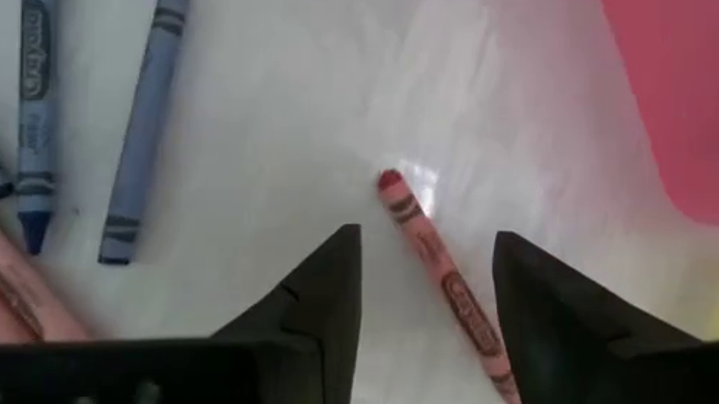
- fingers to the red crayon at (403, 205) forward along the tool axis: 3.5 centimeters
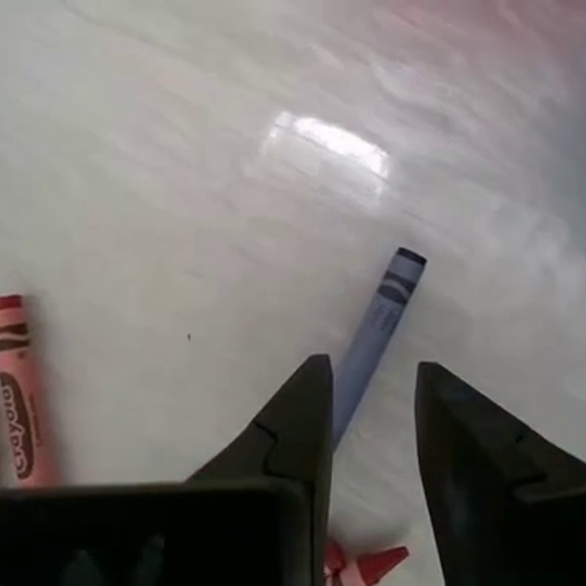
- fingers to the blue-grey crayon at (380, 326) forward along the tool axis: 3.2 centimeters
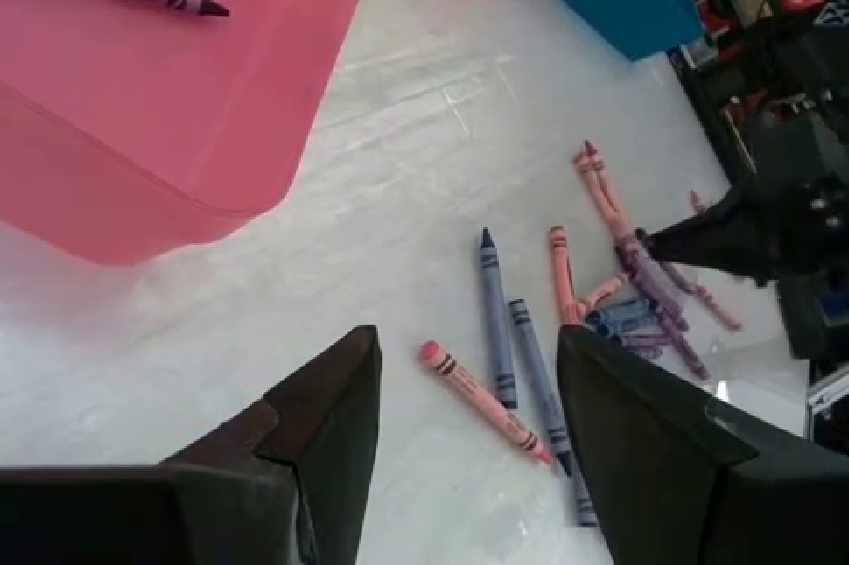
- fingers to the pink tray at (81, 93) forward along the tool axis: 8.5 centimeters
